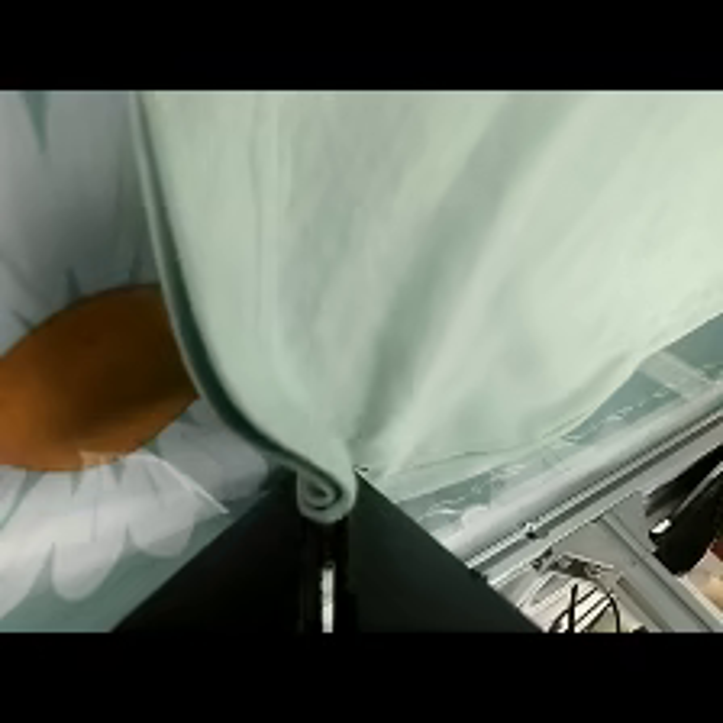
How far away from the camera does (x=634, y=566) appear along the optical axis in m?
0.331

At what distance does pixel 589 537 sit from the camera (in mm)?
342

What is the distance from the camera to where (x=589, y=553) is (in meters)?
0.336
